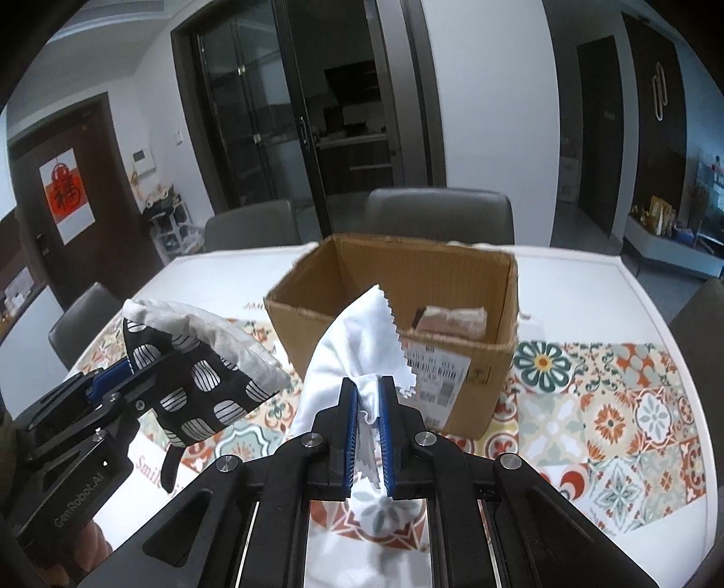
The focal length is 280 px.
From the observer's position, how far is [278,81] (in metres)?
1.104

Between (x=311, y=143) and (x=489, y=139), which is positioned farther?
(x=311, y=143)

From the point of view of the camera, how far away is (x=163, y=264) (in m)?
1.766

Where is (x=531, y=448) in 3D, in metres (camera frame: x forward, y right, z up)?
(0.235, 0.178, -0.146)

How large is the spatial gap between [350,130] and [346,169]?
1.877 ft

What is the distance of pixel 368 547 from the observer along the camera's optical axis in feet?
0.626

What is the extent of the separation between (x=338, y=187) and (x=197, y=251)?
2103 millimetres

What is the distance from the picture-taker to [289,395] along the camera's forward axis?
1.139 ft

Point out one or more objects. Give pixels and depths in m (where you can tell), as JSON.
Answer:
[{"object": "open cardboard box", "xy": [453, 281], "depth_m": 0.308}, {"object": "white cloth", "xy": [358, 344], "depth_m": 0.128}, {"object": "patterned tile runner", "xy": [611, 407]}]

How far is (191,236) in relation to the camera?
166.3cm

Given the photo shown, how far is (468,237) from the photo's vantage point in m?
0.590

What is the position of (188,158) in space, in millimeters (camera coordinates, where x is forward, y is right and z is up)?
(1410, -1215, 1045)

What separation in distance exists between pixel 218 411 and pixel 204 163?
1.963 m

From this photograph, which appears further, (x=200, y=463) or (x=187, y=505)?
(x=200, y=463)

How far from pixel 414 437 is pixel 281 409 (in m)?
0.295

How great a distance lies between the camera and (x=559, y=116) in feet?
2.599

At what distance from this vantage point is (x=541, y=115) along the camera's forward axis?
32.54 inches

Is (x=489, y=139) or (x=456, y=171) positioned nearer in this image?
(x=489, y=139)
